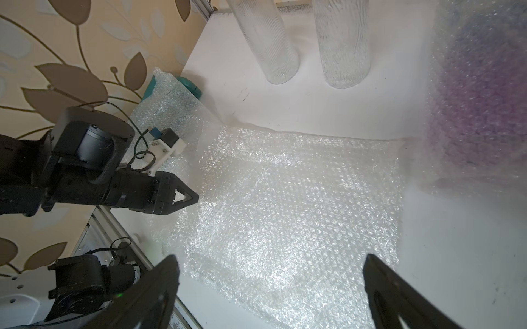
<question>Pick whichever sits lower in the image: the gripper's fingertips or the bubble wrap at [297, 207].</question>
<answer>the gripper's fingertips</answer>
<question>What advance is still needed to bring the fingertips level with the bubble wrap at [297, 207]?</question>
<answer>19.4cm</answer>
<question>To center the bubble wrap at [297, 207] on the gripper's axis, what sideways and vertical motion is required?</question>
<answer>5.3cm right, 12.3cm down</answer>
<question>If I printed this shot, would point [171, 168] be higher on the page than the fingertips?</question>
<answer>yes</answer>
